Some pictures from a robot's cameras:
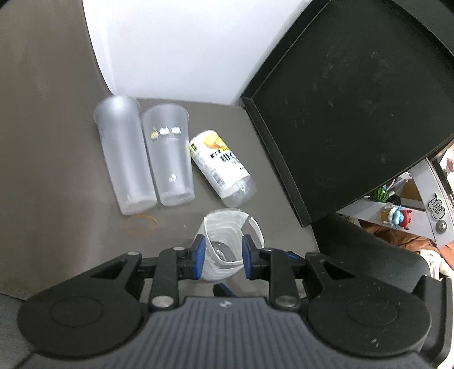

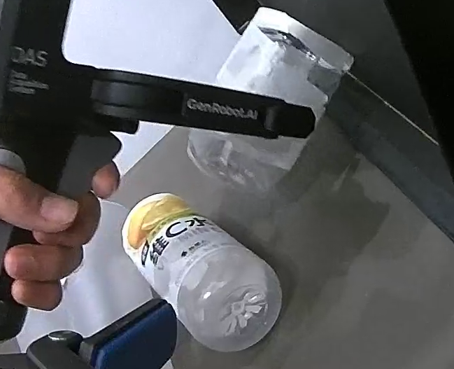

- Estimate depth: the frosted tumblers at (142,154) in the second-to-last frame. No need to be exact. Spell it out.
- three hundred millimetres
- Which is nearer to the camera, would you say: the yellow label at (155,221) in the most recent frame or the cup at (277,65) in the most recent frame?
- the cup
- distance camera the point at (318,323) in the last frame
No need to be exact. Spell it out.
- two hundred eighty-two millimetres
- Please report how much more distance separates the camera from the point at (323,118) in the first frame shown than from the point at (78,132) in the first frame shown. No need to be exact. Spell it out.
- ninety-five millimetres
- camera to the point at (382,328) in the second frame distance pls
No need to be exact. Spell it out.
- two hundred fifty-two millimetres
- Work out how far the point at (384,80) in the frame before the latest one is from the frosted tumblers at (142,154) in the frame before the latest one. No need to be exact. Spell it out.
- four hundred five millimetres
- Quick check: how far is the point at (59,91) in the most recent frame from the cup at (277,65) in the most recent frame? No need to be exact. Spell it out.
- one hundred twenty-six millimetres
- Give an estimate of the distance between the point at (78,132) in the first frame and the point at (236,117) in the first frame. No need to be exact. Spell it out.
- three hundred thirty-five millimetres
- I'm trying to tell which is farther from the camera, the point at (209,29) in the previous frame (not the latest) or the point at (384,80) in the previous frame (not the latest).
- the point at (209,29) in the previous frame (not the latest)
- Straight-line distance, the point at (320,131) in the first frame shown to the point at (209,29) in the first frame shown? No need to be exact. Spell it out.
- two hundred ninety-nine millimetres
